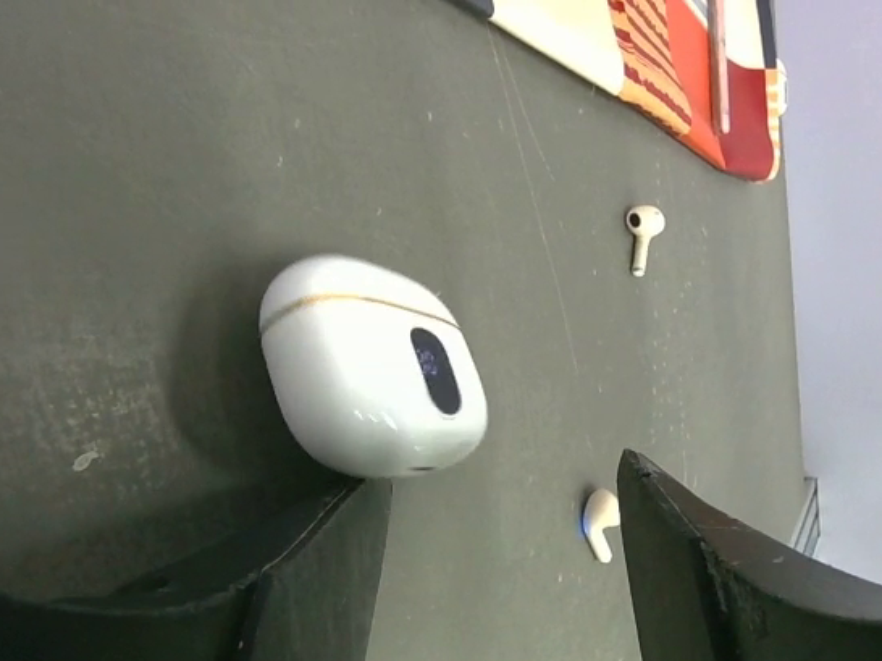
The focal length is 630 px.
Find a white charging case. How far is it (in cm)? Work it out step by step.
Position in the image: (375, 364)
Endpoints: (334, 256), (407, 475)
Size in pixels = √((407 − 334)² + (475 − 256)²) = 231 px
True size ≈ 4.5 cm
Distance from the camera = focal length × true size / size in pixels = 630 × 4.5 / 231 = 12.3 cm
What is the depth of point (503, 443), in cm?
20.1
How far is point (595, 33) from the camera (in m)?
0.246
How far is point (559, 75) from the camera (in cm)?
23.6
